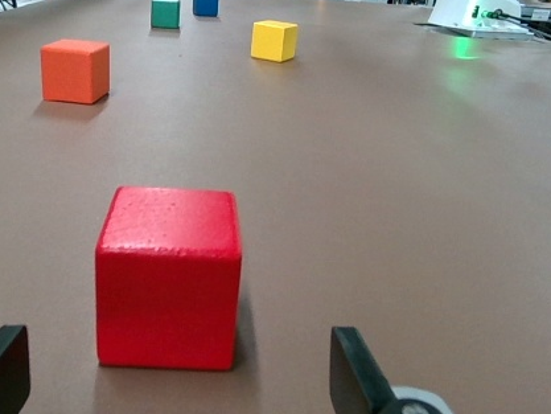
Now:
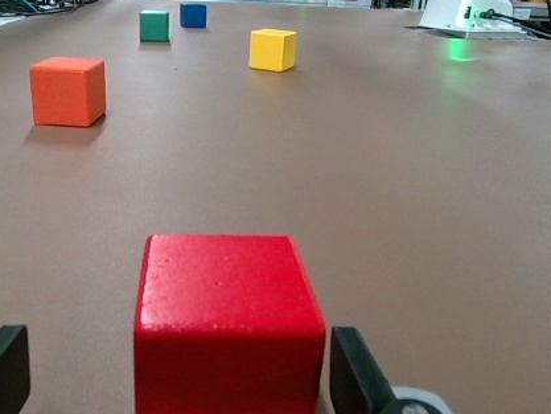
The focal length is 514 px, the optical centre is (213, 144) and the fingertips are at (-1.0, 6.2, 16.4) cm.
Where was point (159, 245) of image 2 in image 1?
[126, 193]
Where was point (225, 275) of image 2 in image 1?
[173, 216]
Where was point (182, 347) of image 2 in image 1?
[131, 264]
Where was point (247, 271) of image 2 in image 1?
[191, 214]
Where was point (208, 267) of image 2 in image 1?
[161, 210]
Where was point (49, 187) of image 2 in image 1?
[51, 154]
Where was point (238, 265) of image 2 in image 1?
[185, 209]
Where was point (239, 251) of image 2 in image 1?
[188, 201]
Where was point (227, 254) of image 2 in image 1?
[178, 202]
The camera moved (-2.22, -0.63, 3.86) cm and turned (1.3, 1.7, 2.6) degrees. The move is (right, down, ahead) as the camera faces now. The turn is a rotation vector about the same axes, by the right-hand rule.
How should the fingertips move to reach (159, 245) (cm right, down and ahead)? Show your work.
In image 1: (126, 193)
Lens distortion: small
Without the rotation = (126, 193) rotated by (-1.3, -1.7, -2.6) degrees = (113, 209)
Shift in x = 113 - 159 = -46 px
Pixels from centre = 113 - 213 = -100 px
Depth = (focal length * move right - pixels from centre * move ahead) / shift = (514 * (-2.22) - (-100) * 3.86) / (-46) = (-1141.08 - (-386)) / (-46) = -755.08 / (-46) = 16.4 cm
Right of the camera = (x - centre x) * depth / focal length = (159 - 213) * 16.4 / 514 = -1.7 cm
Down from the camera = (y - centre y) * depth / focal length = (245 - 144) * 16.4 / 514 = 3.2 cm
Offset = (right, down, depth) - fingertips = (-1.7, 3.2, 16.4) - (-1.0, 6.2, 16.4) = (-0.7, -3.0, 0.0) cm
Between the fingers? no
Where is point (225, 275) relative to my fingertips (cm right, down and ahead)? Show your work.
In image 1: (173, 216)
Lens distortion: small
Without the rotation = (173, 216) rotated by (-1.3, -1.7, -2.6) degrees = (161, 230)
Shift in x = 161 - 225 = -64 px
Pixels from centre = 161 - 213 = -52 px
Depth = (focal length * move right - pixels from centre * move ahead) / shift = (514 * (-2.22) - (-52) * 3.86) / (-64) = (-1141.08 - (-200.72)) / (-64) = -940.36 / (-64) = 14.7 cm
Right of the camera = (x - centre x) * depth / focal length = (225 - 213) * 14.7 / 514 = 0.3 cm
Down from the camera = (y - centre y) * depth / focal length = (275 - 144) * 14.7 / 514 = 3.7 cm
Offset = (right, down, depth) - fingertips = (0.3, 3.7, 14.7) - (-1.0, 6.2, 16.4) = (1.3, -2.5, -1.7) cm
Between the fingers? no
